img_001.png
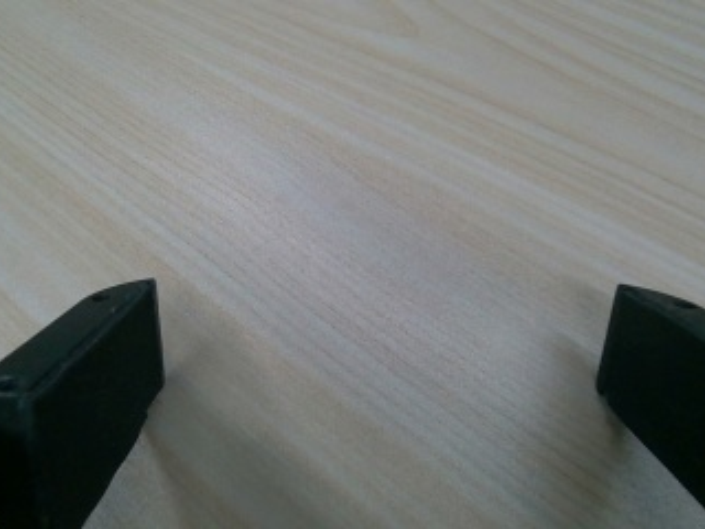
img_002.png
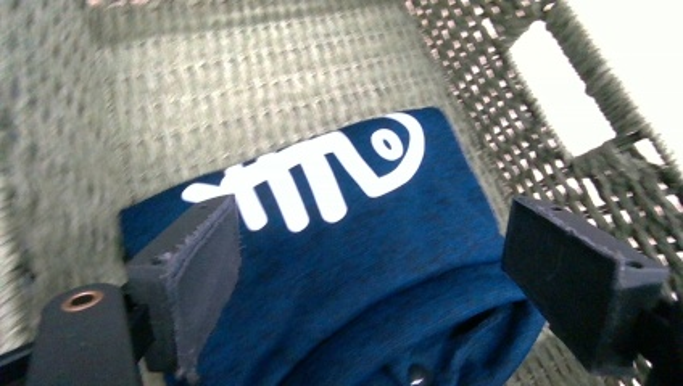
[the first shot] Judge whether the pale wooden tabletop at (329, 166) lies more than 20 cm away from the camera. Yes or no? No
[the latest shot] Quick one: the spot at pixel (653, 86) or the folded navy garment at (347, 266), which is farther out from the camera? I'd go with the spot at pixel (653, 86).
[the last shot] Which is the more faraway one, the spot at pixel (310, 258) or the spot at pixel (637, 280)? The spot at pixel (310, 258) is the farther one.
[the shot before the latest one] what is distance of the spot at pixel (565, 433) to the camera 9.7 cm.
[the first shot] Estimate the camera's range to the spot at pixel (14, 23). The depth is 14.7 cm.
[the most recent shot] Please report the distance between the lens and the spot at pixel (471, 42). Close to 25.2 cm.
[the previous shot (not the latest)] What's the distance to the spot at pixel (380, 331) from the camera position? Roughly 10.5 cm.
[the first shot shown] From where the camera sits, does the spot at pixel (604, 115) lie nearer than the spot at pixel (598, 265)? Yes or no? No
